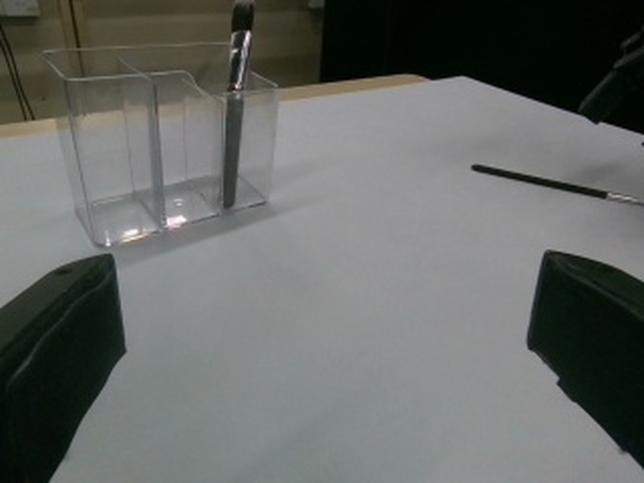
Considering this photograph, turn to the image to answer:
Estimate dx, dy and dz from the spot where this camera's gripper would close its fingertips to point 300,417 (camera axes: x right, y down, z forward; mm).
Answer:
(-8, 67, 71)

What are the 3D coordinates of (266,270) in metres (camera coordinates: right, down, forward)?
(-0.034, 0.017, 0.260)

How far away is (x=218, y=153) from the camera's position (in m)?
0.269

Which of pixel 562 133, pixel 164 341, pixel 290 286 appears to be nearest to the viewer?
pixel 164 341

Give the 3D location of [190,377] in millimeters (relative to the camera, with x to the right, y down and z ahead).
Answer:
(-60, 61, 191)

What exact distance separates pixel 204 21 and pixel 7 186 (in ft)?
4.630

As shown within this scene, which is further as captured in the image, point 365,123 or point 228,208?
point 365,123

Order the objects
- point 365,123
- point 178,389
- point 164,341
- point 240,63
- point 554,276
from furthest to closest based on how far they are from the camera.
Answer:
point 365,123 → point 240,63 → point 164,341 → point 178,389 → point 554,276

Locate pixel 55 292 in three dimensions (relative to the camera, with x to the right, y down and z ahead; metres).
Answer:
(-0.045, 0.009, 0.069)

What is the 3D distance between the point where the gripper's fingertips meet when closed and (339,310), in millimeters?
131

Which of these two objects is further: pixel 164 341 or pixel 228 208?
pixel 228 208

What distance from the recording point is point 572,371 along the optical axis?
3.28 inches

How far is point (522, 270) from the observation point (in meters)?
0.297

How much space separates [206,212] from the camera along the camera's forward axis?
28.9 centimetres

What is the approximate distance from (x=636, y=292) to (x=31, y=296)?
0.100 metres

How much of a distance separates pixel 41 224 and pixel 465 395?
0.872 ft

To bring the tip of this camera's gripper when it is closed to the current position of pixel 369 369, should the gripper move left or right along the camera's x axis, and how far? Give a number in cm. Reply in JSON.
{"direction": "right", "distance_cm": 2.3}

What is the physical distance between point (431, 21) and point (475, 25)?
6.77 inches

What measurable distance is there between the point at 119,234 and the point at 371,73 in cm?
143.6

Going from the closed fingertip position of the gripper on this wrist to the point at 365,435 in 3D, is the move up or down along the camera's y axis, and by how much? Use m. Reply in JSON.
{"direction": "down", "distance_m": 0.073}

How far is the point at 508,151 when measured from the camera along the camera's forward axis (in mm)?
469

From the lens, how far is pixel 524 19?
106.0 cm

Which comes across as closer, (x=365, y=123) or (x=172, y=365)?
(x=172, y=365)

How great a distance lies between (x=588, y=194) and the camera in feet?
1.330

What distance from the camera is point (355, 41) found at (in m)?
1.435

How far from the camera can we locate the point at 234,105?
259mm

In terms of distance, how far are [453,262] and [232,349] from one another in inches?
6.29
